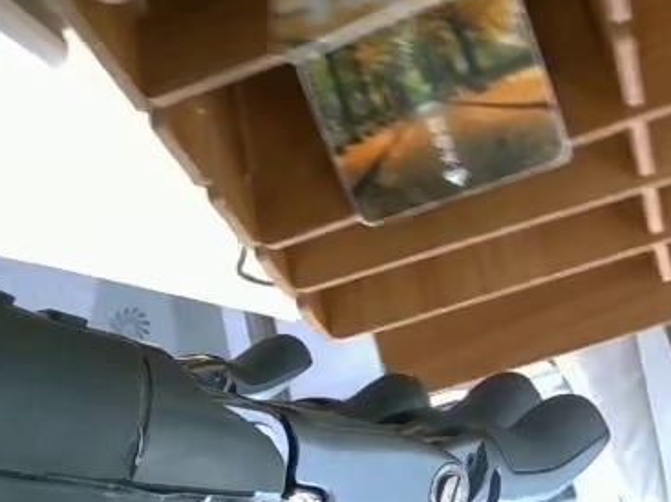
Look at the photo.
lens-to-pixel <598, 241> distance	8.7 in
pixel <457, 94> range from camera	7.3 in
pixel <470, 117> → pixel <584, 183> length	1.5 in
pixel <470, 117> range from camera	7.3 in
